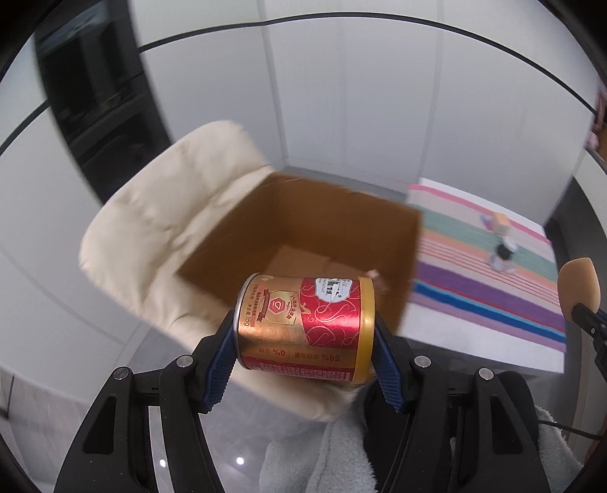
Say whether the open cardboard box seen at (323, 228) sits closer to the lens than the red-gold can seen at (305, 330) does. No.
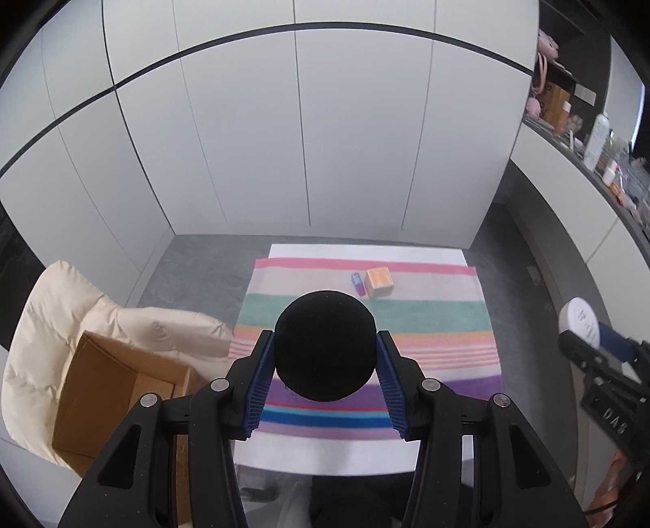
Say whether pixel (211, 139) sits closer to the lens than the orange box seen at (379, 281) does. No.
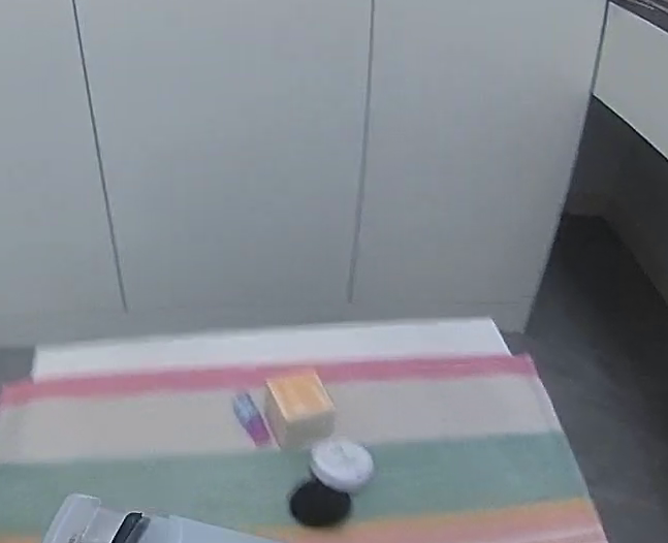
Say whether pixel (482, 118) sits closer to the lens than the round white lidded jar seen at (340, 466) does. No.
